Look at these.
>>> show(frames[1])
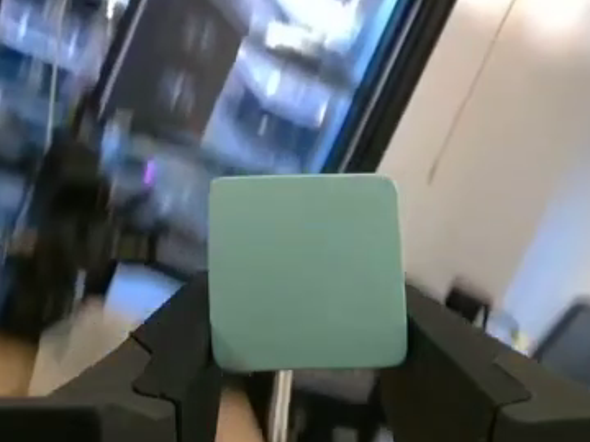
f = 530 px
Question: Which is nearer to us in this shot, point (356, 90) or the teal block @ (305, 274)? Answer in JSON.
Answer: {"estimate": "teal block @ (305, 274)"}

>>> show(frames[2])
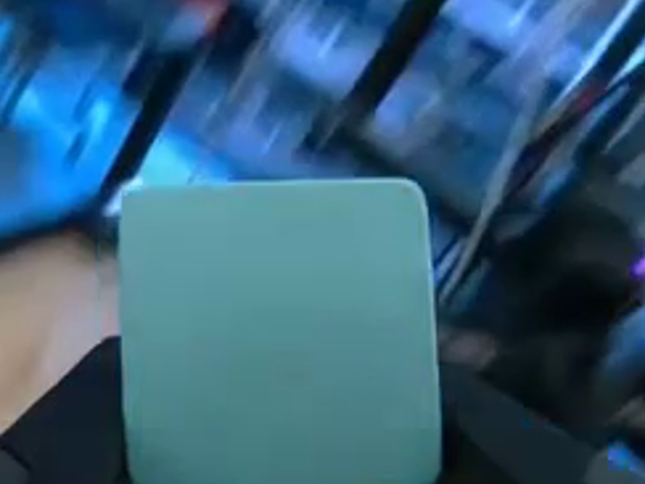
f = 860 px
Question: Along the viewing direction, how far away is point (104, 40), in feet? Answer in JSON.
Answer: {"estimate_ft": 10.7}

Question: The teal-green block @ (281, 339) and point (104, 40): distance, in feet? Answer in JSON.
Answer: {"estimate_ft": 11.1}

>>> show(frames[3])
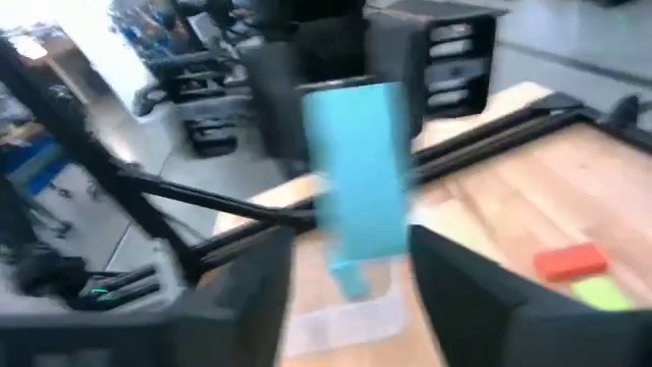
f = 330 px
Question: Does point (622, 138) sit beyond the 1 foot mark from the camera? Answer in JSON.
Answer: {"estimate": true}

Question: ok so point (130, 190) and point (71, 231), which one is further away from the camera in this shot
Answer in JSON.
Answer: {"estimate": "point (71, 231)"}

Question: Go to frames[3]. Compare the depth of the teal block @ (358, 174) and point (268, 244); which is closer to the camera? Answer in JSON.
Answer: {"estimate": "point (268, 244)"}

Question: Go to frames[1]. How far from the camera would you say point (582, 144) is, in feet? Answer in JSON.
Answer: {"estimate_ft": 11.5}

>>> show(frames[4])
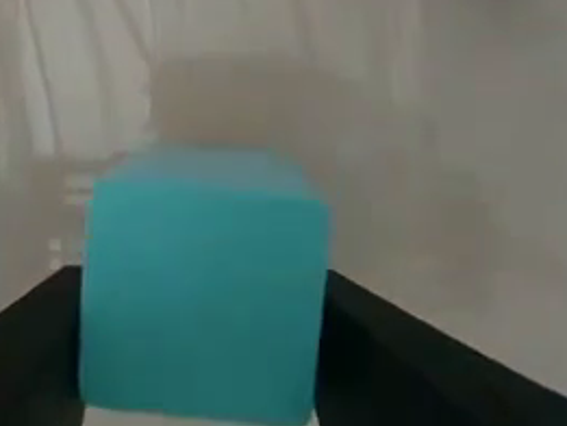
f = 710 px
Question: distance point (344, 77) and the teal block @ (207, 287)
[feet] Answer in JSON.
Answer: {"estimate_ft": 0.3}

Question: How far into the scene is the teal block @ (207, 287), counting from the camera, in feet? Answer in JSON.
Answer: {"estimate_ft": 0.3}

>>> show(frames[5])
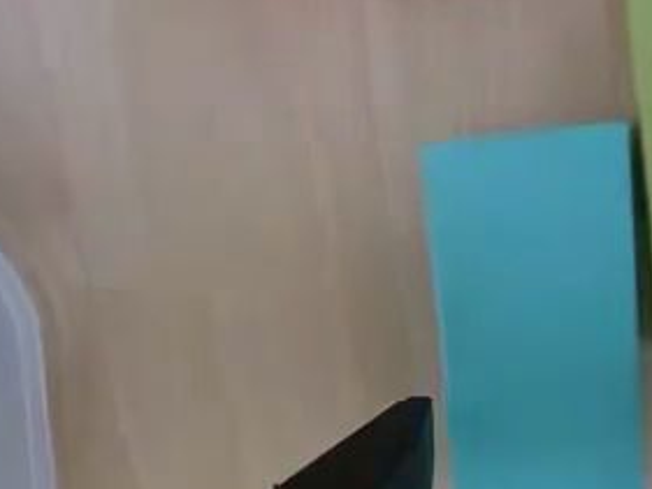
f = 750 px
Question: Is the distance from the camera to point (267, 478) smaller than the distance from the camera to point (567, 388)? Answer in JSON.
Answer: {"estimate": false}

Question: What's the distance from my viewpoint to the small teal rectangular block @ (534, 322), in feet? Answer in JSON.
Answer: {"estimate_ft": 0.3}

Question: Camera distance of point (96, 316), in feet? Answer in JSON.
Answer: {"estimate_ft": 0.5}

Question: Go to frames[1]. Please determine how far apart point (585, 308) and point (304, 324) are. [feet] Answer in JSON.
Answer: {"estimate_ft": 7.1}

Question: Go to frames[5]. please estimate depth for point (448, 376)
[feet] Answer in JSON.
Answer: {"estimate_ft": 0.4}

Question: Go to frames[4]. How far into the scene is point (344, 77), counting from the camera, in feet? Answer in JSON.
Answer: {"estimate_ft": 0.5}

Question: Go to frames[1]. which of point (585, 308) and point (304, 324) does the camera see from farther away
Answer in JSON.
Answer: {"estimate": "point (585, 308)"}

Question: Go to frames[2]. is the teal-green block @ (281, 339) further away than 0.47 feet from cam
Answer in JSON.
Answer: {"estimate": false}

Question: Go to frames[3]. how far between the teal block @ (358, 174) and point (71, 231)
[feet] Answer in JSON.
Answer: {"estimate_ft": 13.8}

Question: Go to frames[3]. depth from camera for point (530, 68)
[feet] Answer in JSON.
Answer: {"estimate_ft": 7.7}

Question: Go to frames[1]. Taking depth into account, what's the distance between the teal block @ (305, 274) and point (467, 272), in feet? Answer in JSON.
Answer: {"estimate_ft": 12.1}

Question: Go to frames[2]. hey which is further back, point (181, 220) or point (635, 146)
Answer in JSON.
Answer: {"estimate": "point (635, 146)"}

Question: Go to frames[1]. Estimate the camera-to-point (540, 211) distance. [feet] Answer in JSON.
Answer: {"estimate_ft": 11.7}

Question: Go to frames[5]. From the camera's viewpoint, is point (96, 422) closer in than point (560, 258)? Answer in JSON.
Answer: {"estimate": false}

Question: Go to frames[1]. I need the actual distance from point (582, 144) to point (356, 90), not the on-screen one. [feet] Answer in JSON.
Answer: {"estimate_ft": 4.9}

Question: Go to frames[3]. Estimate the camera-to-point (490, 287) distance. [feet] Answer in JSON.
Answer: {"estimate_ft": 0.2}

